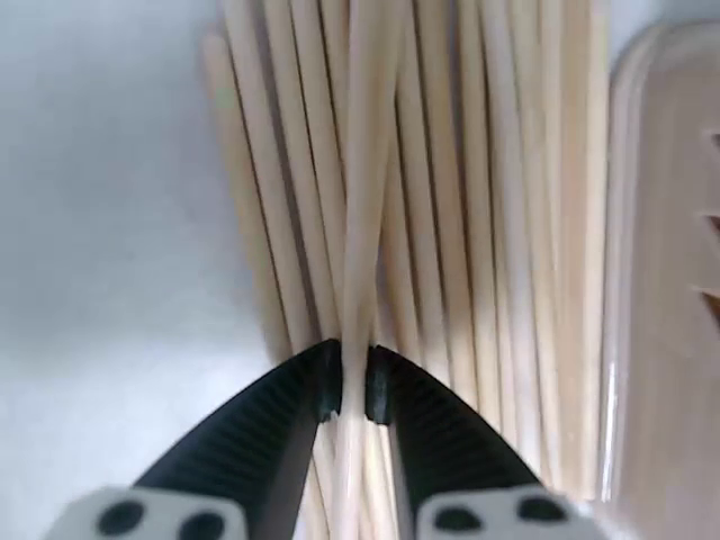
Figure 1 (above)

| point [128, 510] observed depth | 7 cm |
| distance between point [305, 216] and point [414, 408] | 6 cm |
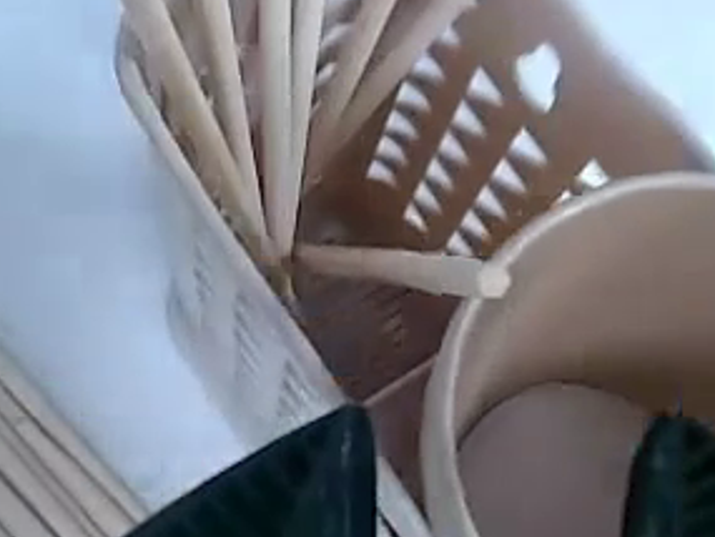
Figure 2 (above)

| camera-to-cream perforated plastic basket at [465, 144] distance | 27 cm |
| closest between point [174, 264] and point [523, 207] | point [523, 207] |
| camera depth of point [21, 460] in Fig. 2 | 31 cm |
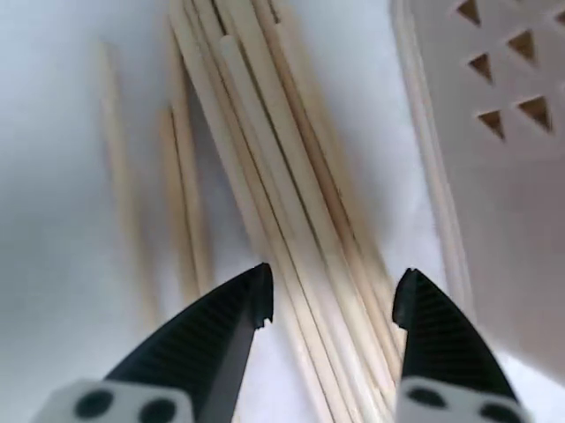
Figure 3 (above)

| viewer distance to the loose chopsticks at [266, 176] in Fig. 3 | 14 cm |
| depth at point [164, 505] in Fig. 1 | 8 cm |
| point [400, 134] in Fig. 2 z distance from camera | 28 cm |
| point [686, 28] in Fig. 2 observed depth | 37 cm |
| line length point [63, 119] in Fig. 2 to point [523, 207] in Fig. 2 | 15 cm |
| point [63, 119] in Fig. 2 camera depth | 34 cm |
